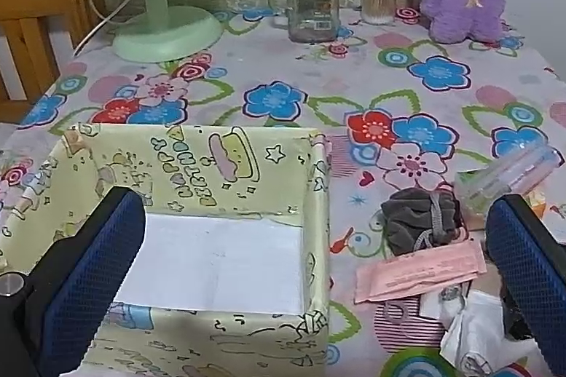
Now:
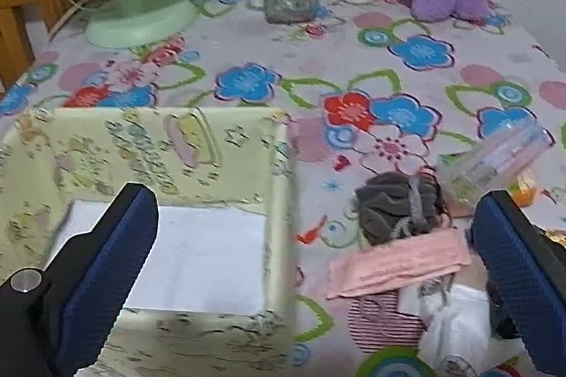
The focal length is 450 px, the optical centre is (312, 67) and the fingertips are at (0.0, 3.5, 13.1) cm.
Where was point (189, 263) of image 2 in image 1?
[225, 269]
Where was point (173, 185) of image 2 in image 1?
[211, 198]
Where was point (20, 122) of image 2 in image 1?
[64, 136]
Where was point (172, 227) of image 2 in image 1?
[207, 236]
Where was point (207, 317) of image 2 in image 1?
[261, 317]
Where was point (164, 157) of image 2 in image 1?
[205, 172]
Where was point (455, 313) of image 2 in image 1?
[472, 316]
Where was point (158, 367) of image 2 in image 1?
[204, 365]
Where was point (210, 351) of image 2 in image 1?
[256, 349]
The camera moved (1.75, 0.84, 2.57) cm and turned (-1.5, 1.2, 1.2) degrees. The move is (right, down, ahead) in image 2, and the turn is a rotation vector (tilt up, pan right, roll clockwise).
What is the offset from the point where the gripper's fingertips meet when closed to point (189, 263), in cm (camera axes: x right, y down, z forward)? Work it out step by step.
Match in image 1: (225, 269)
Lens distortion: too large to triangulate
Estimated depth ≈ 28.1 cm
Right of the camera ≈ -8.5 cm
Down from the camera ≈ 13.5 cm
Offset = (right, down, depth) - fingertips = (-8.5, 13.5, 28.1) - (0.0, 3.5, 13.1) = (-8.5, 10.0, 15.0) cm
Would closing now pinch that exact spot? no
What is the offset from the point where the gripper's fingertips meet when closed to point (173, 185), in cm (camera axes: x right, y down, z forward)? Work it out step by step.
Match in image 1: (211, 198)
Lens distortion: too large to triangulate
Estimated depth ≈ 30.5 cm
Right of the camera ≈ -10.1 cm
Down from the camera ≈ 8.5 cm
Offset = (right, down, depth) - fingertips = (-10.1, 8.5, 30.5) - (0.0, 3.5, 13.1) = (-10.1, 5.0, 17.4) cm
Would closing now pinch that exact spot? no
